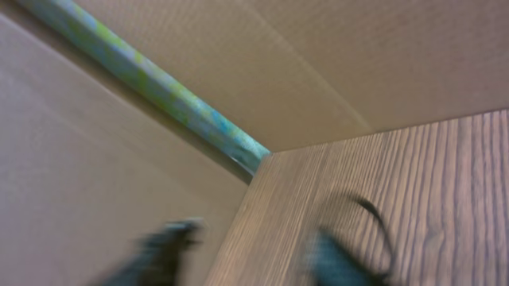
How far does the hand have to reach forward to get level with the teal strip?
37.7 cm.
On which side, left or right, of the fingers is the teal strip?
Left.
